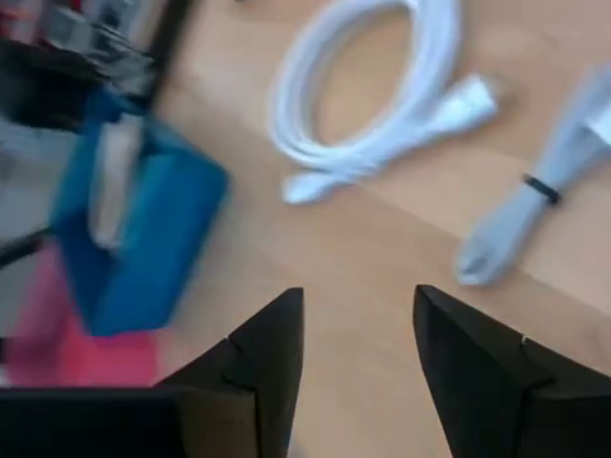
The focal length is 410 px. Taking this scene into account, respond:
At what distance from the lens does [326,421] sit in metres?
0.236

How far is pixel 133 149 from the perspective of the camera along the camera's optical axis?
1.386 ft

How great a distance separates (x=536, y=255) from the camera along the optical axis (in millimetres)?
174

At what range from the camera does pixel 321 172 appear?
0.273 meters

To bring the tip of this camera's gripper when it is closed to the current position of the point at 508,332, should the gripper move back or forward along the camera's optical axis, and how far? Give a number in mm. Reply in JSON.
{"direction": "back", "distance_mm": 34}

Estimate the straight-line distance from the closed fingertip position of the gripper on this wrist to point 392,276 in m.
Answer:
0.121

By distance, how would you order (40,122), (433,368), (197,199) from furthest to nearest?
(40,122), (197,199), (433,368)

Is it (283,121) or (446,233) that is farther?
(283,121)

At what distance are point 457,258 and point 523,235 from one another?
3.2cm

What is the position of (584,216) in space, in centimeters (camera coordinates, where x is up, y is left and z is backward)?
(0.5, -11.5, -16.4)

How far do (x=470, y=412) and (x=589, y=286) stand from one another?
0.119 meters

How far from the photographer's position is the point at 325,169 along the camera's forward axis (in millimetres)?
269

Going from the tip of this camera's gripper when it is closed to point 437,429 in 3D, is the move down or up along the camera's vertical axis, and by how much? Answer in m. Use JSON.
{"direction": "down", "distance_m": 0.075}

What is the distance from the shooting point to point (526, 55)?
0.640 ft

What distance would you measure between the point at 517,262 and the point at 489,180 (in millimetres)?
43

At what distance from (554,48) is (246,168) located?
237mm

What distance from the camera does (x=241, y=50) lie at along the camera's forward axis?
40.5cm

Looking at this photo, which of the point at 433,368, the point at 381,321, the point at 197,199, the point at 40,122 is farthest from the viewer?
the point at 40,122

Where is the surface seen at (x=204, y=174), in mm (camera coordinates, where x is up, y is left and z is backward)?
(44, 83, -340)

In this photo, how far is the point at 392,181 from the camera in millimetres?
237

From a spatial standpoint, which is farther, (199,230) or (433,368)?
(199,230)

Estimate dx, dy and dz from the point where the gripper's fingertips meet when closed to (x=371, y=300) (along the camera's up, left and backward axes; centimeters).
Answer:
(-2.2, -2.4, -12.3)

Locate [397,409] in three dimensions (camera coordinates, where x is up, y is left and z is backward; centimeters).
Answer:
(-9.2, -4.7, -20.6)

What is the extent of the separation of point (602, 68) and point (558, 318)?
108 mm

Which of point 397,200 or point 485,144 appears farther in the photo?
point 397,200

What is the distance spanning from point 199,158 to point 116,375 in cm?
20.6

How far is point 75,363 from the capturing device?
1.739ft
